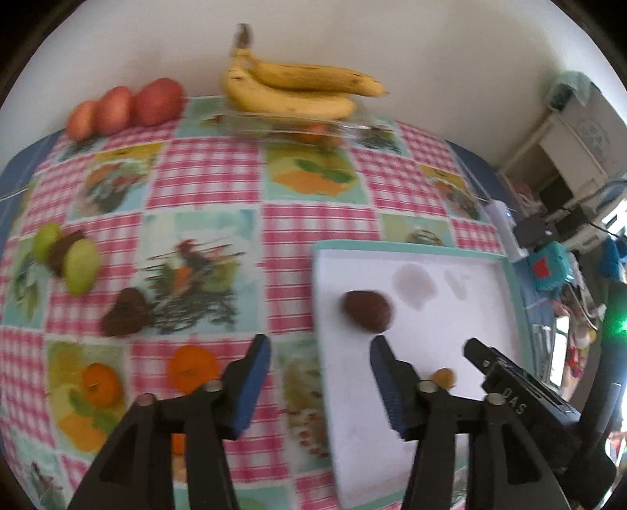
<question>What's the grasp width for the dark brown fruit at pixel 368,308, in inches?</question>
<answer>1.2</answer>
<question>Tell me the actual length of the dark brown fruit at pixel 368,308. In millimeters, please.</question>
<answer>46</answer>
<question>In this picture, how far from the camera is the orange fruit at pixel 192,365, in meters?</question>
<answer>0.135</answer>
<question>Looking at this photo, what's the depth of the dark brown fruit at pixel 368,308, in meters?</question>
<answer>0.187</answer>
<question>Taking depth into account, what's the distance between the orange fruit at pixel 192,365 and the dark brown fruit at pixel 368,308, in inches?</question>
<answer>5.4</answer>
